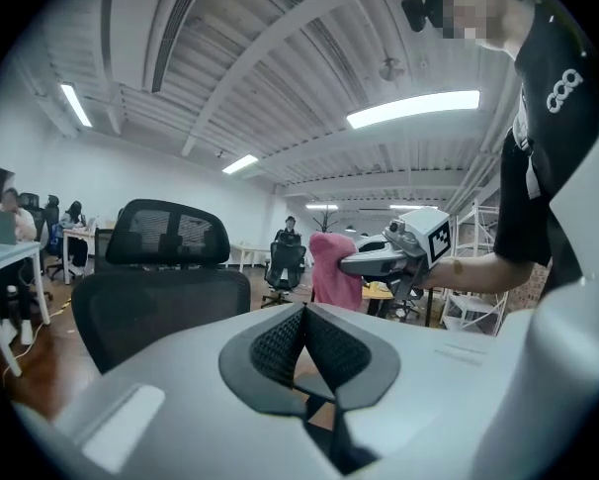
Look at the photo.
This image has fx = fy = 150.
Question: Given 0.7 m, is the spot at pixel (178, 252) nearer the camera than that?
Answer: Yes.

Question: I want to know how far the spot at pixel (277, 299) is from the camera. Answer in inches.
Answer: 90.3 in.

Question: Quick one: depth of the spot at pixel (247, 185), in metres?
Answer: 4.115 m.

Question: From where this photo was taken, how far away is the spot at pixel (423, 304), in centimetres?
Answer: 258.9 cm.

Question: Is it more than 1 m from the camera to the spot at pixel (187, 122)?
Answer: Yes.

